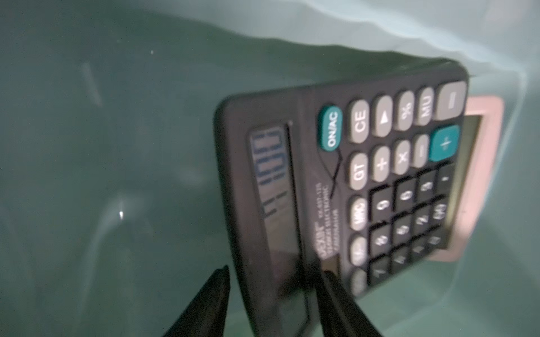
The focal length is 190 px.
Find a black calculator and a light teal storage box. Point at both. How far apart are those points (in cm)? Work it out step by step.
Black calculator: pixel (336, 157), depth ≈ 8.3 cm
Light teal storage box: pixel (117, 79), depth ≈ 8.1 cm
Difference in the image plane ≈ 9.9 cm
Depth difference = 8.3 − 8.1 = 0.2 cm
Distance = √(difference in the image plane² + depth difference²) = √(9.9² + 0.2²) = 9.9 cm
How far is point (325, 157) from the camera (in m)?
0.08
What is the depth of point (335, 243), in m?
0.09
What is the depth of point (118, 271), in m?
0.10
